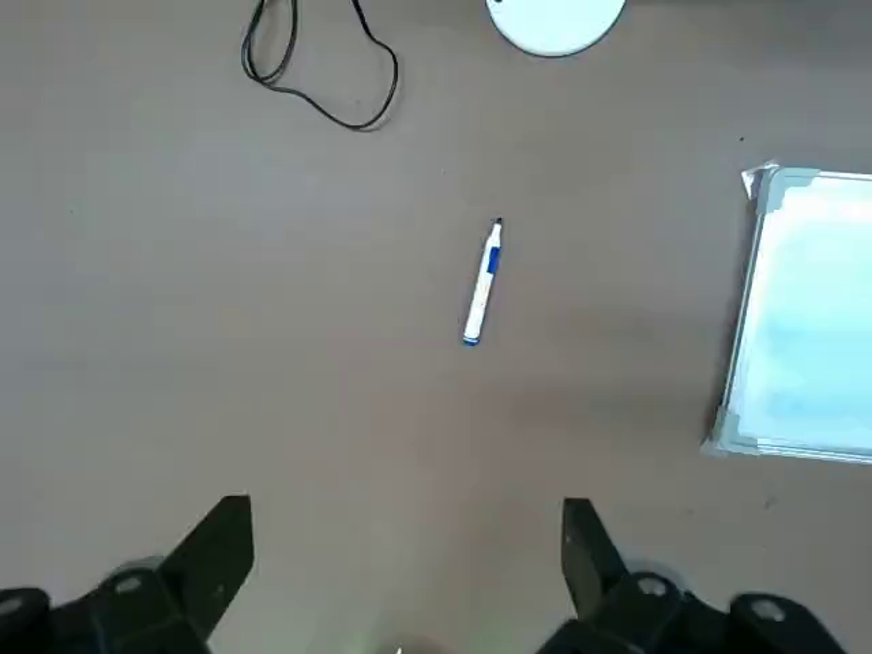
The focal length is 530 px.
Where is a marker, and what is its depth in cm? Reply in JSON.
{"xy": [492, 245], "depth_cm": 55.3}
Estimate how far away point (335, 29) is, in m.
0.535
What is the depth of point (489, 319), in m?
0.572
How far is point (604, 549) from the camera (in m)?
0.110
